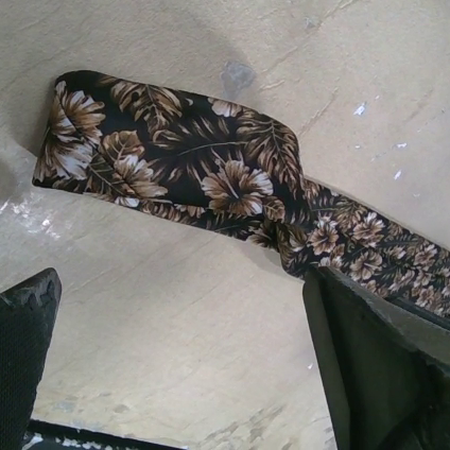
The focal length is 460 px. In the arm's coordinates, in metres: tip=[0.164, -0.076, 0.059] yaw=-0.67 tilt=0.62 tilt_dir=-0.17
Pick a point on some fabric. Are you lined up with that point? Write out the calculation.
Fabric: pixel (162, 150)
Going straight down, the gripper lands at: (125, 201)
Offset right in the picture ~ 0.005 m
Offset up in the picture ~ 0.034 m
Picture right, in the arm's axes = (cos(yaw), sin(yaw)) = (cos(-0.67), sin(-0.67)) = (0.784, -0.621)
Picture up, in the arm's axes = (-sin(yaw), cos(yaw)) = (0.621, 0.784)
Move = offset right * picture right + offset up * picture up = 0.005 * (0.784, -0.621) + 0.034 * (0.621, 0.784) = (0.025, 0.024) m
Target = tip + move = (0.164, -0.076) + (0.025, 0.024) = (0.189, -0.052) m
Length of the move = sqrt(0.025**2 + 0.024**2) = 0.035 m
Lined up (within 0.02 m)? 0.035 >= 0.02, so no
